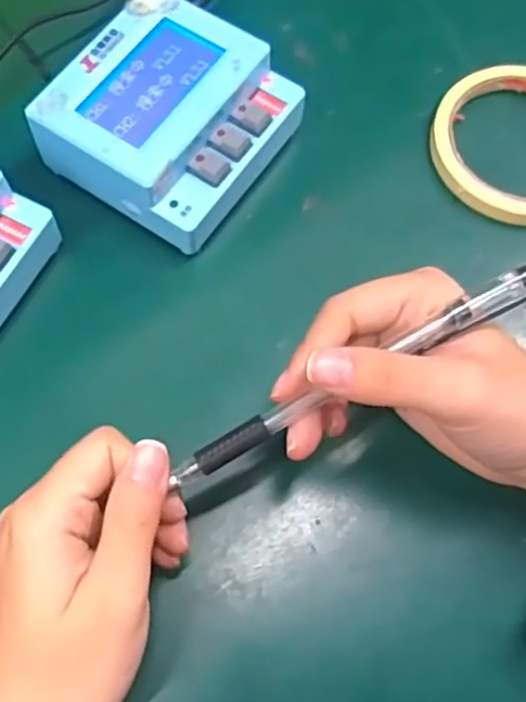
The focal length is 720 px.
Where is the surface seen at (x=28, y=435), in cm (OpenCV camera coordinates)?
(-11.0, 4.0, 33.4)

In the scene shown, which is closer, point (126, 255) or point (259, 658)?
point (259, 658)

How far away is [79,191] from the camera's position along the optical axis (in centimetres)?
36.2

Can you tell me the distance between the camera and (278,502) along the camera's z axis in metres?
0.315

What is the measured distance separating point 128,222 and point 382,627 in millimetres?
221

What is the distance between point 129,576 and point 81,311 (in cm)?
15.3

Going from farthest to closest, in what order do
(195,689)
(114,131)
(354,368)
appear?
1. (114,131)
2. (195,689)
3. (354,368)

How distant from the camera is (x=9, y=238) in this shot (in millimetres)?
325

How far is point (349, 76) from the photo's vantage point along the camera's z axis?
1.323 ft

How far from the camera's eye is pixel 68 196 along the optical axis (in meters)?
0.362

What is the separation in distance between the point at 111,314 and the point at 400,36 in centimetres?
23.1

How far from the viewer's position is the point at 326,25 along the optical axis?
416mm

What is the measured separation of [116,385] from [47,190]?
0.359ft

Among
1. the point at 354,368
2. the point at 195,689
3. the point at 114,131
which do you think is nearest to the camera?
the point at 354,368

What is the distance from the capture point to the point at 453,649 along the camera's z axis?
0.992 ft

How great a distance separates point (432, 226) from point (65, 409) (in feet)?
0.671

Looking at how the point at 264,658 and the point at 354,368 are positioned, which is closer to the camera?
the point at 354,368

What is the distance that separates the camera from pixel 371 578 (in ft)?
1.018

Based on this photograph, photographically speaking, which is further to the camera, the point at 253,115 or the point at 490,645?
the point at 253,115

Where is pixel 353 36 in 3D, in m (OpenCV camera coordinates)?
(0.051, -0.180, 0.414)

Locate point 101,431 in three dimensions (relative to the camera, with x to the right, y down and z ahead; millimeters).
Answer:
(-60, 30, 265)

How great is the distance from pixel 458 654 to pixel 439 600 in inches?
0.86

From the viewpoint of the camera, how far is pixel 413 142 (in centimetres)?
38.9
